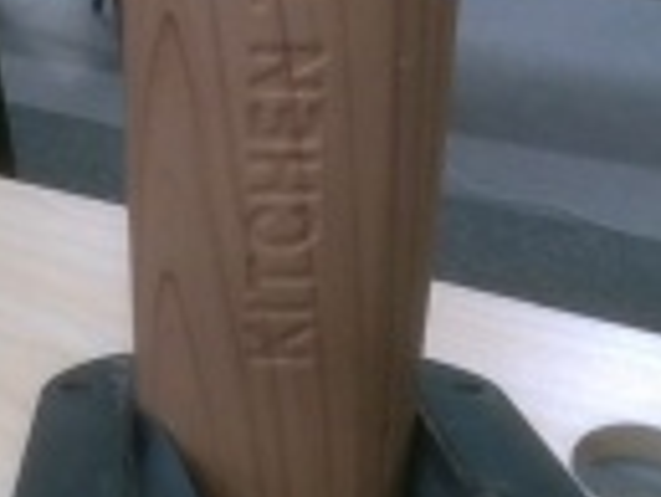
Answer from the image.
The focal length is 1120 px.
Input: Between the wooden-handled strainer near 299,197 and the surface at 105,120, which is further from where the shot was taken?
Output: the surface at 105,120
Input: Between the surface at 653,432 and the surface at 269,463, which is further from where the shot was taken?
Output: the surface at 653,432
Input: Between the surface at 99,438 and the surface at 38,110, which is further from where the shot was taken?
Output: the surface at 38,110
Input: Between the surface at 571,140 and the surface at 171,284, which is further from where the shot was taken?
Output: the surface at 571,140
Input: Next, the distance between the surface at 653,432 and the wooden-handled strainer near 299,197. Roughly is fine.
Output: 399 mm
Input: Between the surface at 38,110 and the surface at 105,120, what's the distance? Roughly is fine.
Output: 141 mm
